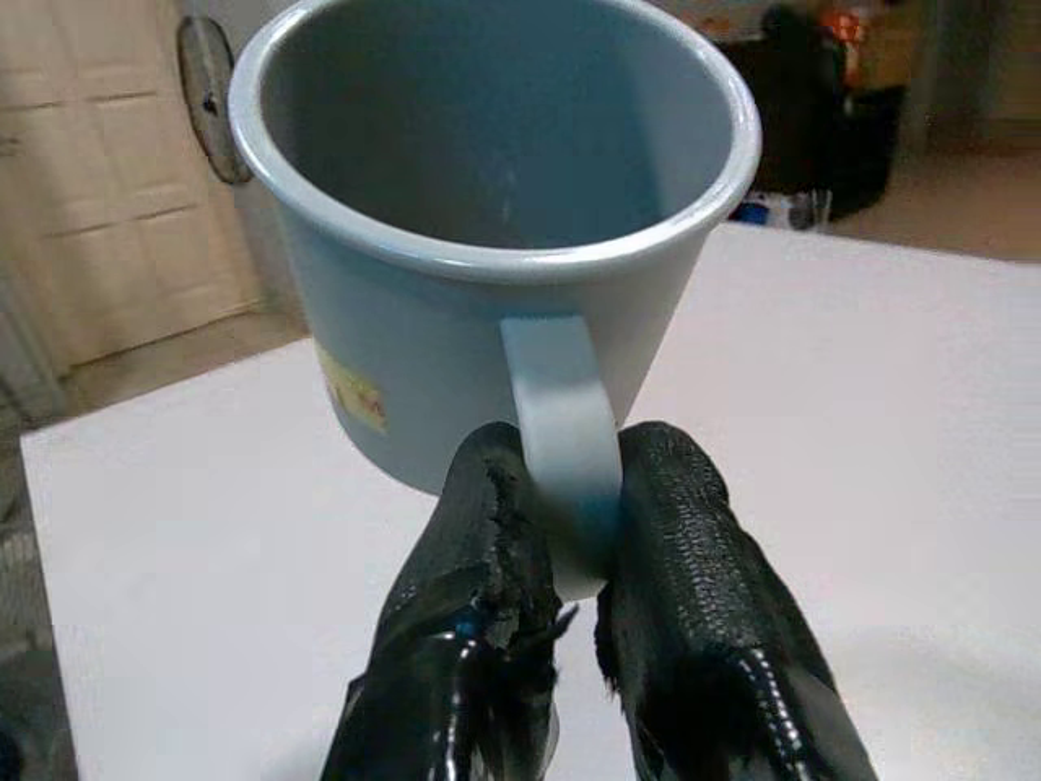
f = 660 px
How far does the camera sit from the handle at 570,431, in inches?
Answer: The handle at 570,431 appears at a camera distance of 3.2 in.
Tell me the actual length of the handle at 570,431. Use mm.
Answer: The longest measurement of the handle at 570,431 is around 36 mm.
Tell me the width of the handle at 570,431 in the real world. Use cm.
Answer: The real width of the handle at 570,431 is roughly 1.1 cm.
